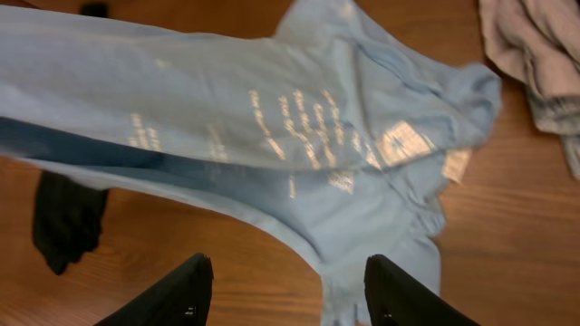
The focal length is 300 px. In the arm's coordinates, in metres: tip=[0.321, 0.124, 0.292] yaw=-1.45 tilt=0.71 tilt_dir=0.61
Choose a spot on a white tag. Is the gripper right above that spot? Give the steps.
White tag: pixel (458, 158)
Going straight down, the gripper lands at: (377, 230)
Error right in the image ≈ 0.098 m
Error up in the image ≈ 0.086 m
Image right, in the arm's axes = (cos(yaw), sin(yaw)) = (cos(-1.45), sin(-1.45)) = (0.121, -0.993)
Image up, in the arm's axes = (-sin(yaw), cos(yaw)) = (0.993, 0.121)
Move = error right × image right + error up × image up = 0.098 × (0.121, -0.993) + 0.086 × (0.993, 0.121) = (0.097, -0.087) m
Target = tip + move = (0.321, 0.124) + (0.097, -0.087) = (0.418, 0.037) m
Length of the move = √(0.097² + (-0.087)²) = 0.130 m
Lined up (within 0.02 m)? 0.130 ≥ 0.02, so no
